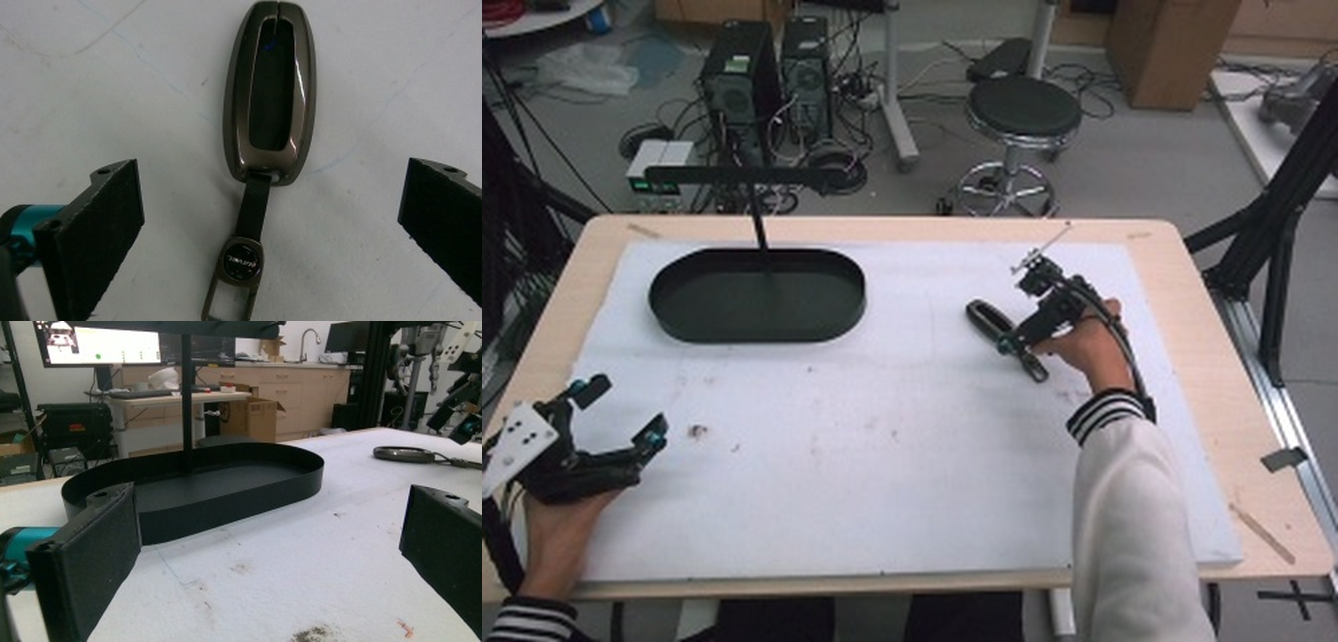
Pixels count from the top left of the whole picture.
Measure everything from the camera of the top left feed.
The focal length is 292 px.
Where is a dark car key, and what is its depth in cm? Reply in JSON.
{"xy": [270, 94], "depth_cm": 12.6}
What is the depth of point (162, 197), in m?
0.135
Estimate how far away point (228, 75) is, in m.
0.132
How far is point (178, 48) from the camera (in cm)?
14.5
